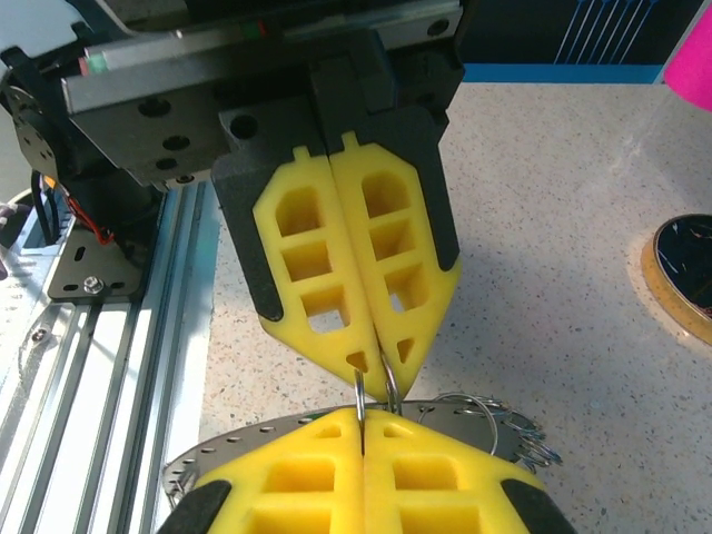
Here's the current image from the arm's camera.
How far is the spot at pixel (346, 111) from where the picture was taken? Tell me briefly.
Answer: 9.8 cm, roughly.
The spot at pixel (189, 106) and the spot at pixel (596, 336): distance? Answer in a sentence.
Answer: It comes to 35.8 cm.
What distance is the spot at pixel (596, 336) from the camera at? Answer in a sentence.
Answer: The camera is 35.4 cm from the spot at pixel (596, 336).
Can you estimate how far the spot at pixel (551, 144) is from the spot at pixel (346, 111)? Tell me briefly.
Answer: Looks like 49.7 cm.
I want to know how far the spot at pixel (204, 174) is from the spot at pixel (285, 80). Tell me briefly.
Answer: Somewhere around 4.7 cm.
please estimate depth for the spot at pixel (189, 106)
Answer in a sentence.
Answer: It's about 9.9 cm away.
How much farther from the viewer is the spot at pixel (550, 32) than the spot at pixel (204, 174)? Answer in a sentence.
Answer: The spot at pixel (550, 32) is 50.2 cm farther back.
